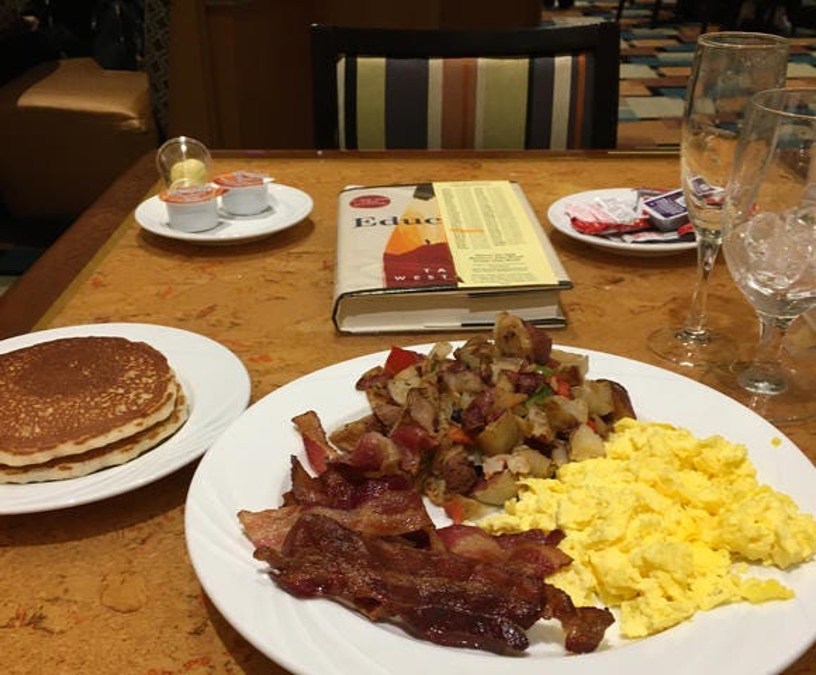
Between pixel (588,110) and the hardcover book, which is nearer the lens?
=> the hardcover book
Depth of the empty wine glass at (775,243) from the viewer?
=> 73.9 cm
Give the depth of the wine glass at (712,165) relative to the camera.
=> 79.8 cm
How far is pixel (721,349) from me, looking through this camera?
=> 81.9 cm
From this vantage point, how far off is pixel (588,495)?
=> 65.5 cm
